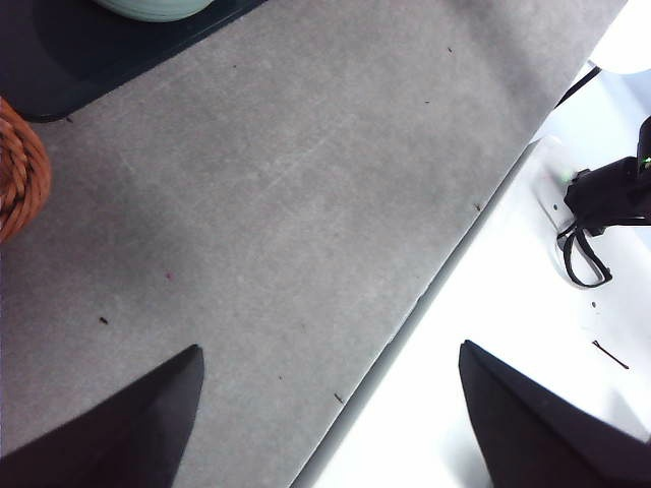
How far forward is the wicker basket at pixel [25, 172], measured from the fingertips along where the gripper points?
10.1cm

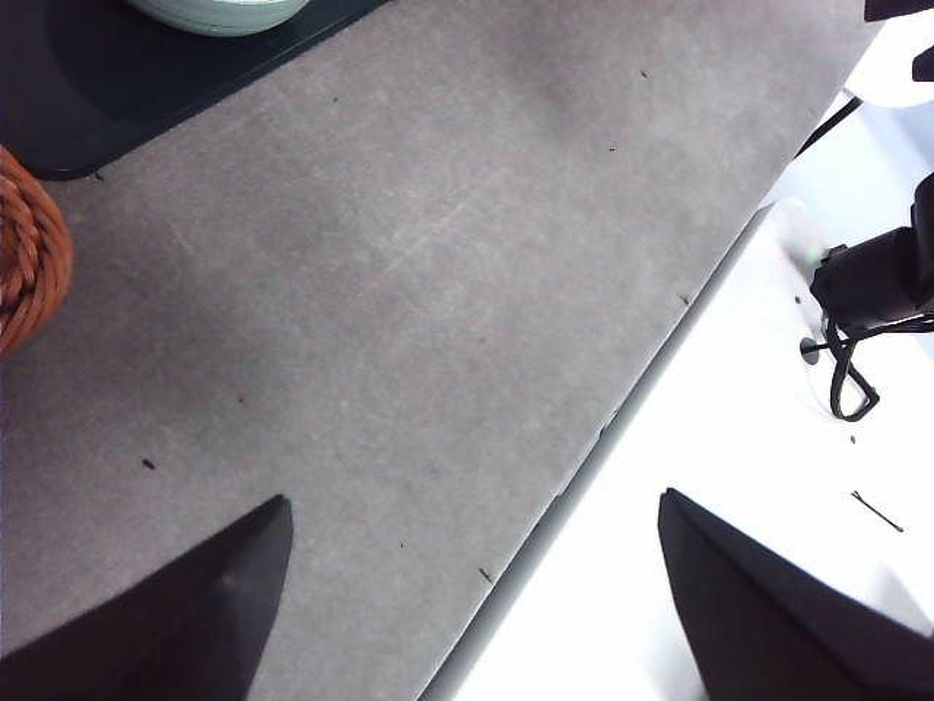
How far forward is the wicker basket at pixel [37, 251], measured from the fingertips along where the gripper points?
10.1cm

